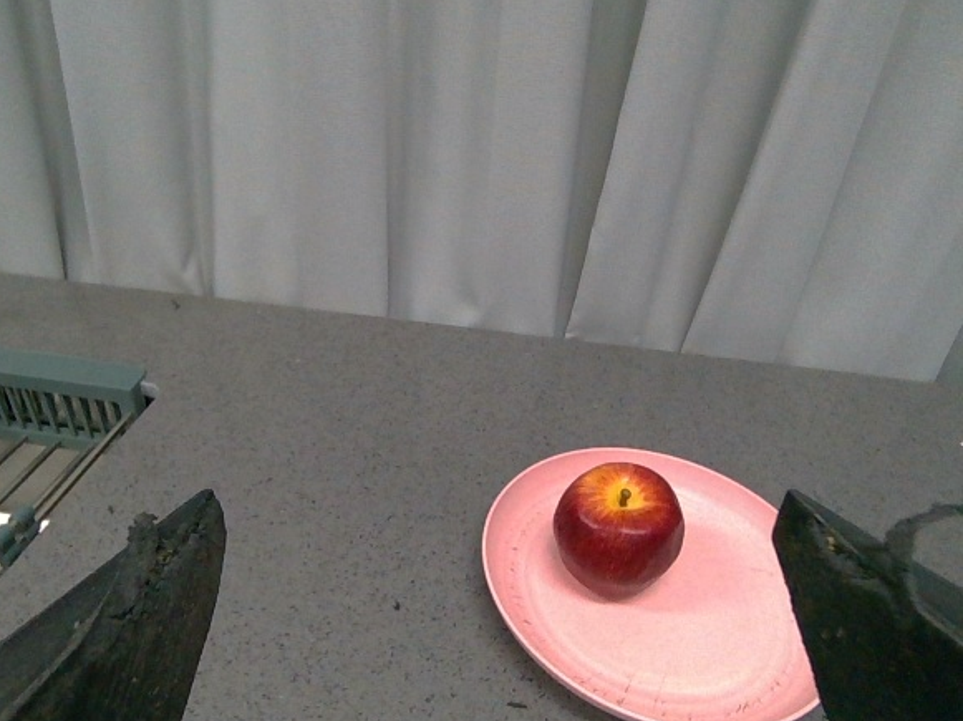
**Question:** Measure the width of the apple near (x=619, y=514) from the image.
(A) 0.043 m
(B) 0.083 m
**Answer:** B

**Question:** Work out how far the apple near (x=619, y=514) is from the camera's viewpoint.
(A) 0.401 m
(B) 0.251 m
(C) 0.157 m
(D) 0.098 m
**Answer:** A

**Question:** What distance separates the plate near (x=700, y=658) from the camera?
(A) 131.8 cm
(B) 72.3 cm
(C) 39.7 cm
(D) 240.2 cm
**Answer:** C

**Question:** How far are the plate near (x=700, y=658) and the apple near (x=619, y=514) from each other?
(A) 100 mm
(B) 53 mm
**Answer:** A

